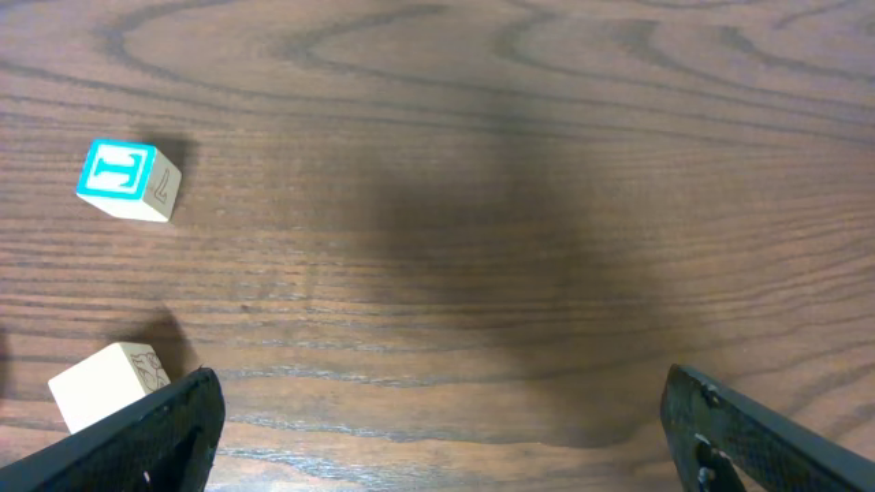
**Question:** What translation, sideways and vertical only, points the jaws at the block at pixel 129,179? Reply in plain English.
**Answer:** Needs 146 millimeters left and 12 millimeters up to point at the block at pixel 129,179.

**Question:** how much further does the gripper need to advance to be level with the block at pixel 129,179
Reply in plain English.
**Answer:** 131 millimeters along the approach axis.

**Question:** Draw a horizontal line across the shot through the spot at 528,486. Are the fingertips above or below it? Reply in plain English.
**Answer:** The fingertips appear above the spot at 528,486 in the shot.

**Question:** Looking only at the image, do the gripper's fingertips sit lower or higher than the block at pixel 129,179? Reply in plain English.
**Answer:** The gripper's fingertips are lower in the image.

